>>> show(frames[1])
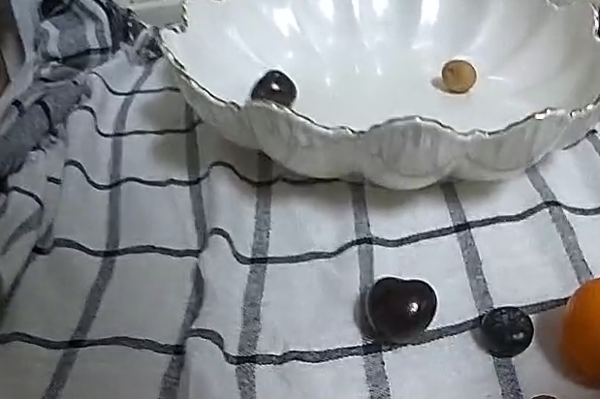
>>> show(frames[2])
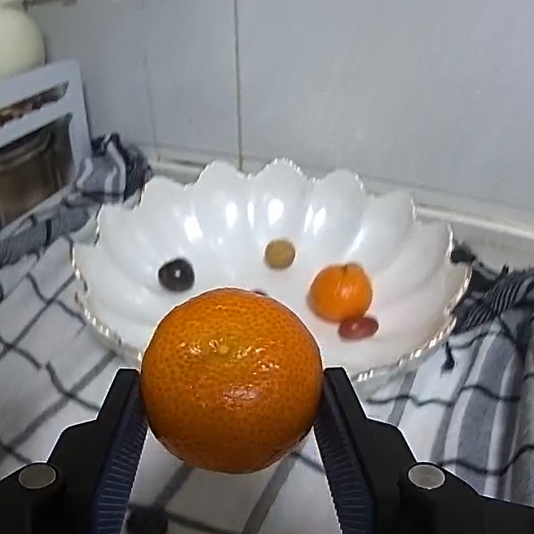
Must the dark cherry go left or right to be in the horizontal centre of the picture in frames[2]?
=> right
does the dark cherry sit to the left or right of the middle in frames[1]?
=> right
